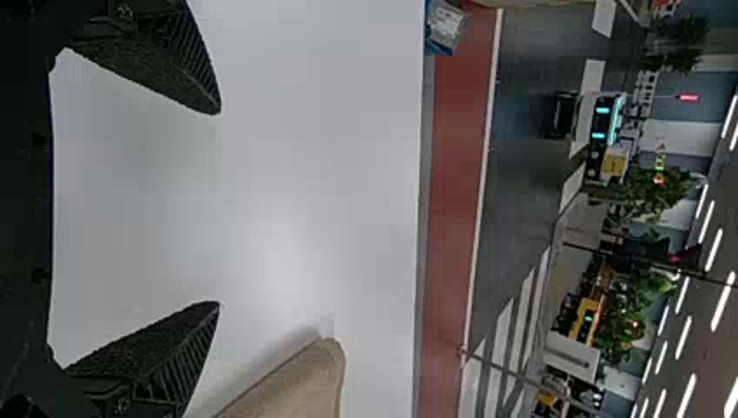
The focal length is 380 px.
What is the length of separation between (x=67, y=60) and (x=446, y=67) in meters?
2.183

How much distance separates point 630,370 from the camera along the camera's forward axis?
9409mm

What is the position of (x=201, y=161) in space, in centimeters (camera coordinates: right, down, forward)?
(-11.3, -3.1, 25.2)

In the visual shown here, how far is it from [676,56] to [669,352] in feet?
28.046

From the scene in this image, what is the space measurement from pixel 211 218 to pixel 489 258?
3.491m

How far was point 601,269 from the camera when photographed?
9.396m

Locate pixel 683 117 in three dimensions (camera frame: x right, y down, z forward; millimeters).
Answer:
(9136, -2617, 10854)

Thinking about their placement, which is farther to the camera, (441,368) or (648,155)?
(648,155)

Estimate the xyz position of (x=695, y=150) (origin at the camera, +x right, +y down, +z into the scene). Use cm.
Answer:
(927.5, -161.6, 1060.8)

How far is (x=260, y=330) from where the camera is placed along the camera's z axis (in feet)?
1.074

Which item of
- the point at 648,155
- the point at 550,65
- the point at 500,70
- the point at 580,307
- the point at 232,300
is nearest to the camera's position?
the point at 232,300

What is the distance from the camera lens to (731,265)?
20.909ft

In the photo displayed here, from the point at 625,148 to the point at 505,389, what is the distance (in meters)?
5.745

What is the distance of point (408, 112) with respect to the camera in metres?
0.441

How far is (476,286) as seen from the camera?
332.3 centimetres

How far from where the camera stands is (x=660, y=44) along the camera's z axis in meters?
11.059

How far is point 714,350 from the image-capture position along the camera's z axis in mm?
5857

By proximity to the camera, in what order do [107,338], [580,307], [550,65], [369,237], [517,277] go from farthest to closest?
[580,307]
[517,277]
[550,65]
[369,237]
[107,338]

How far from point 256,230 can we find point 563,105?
15.509 ft

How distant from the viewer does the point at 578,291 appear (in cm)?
907.6

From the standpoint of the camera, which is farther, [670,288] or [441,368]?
[670,288]

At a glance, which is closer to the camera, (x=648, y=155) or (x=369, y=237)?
(x=369, y=237)

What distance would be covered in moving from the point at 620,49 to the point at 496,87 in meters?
6.685
